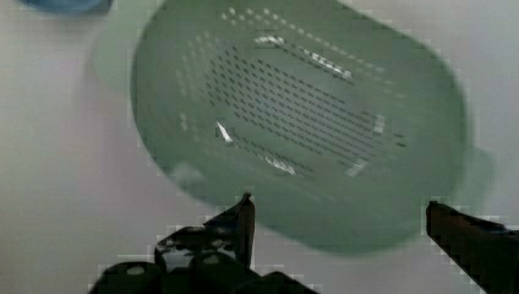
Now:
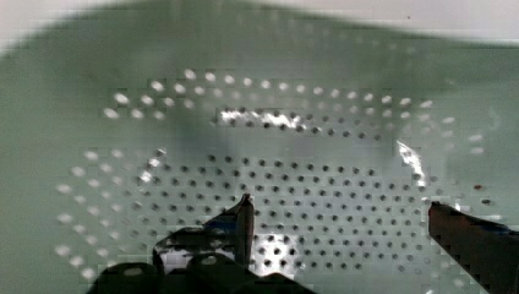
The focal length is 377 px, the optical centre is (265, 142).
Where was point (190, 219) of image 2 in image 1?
[192, 220]
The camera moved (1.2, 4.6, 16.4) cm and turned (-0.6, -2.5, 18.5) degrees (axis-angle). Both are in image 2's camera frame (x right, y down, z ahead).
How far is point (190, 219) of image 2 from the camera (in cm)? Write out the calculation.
Match in image 1: (192, 220)
Lens distortion: small
Without the rotation = (192, 220) rotated by (0.6, 2.5, -18.5) degrees = (236, 232)
Shift in x = 236 − 190 = 46 px
Pixels from centre = 236 − 265 = -29 px
Depth = (focal length × move right − pixels from centre × move ahead) ÷ shift = (377 × 1.2 − (-29) × 16.4) ÷ 46 = (452.4 − (-475.6)) ÷ 46 = 928 ÷ 46 = 20.2 cm
